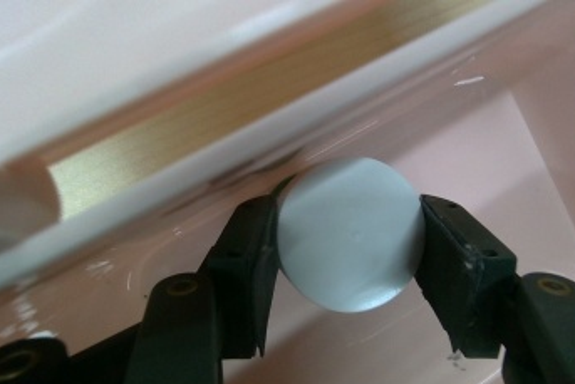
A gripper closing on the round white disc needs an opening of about 0.038 m.
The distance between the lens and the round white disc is 0.093 m.
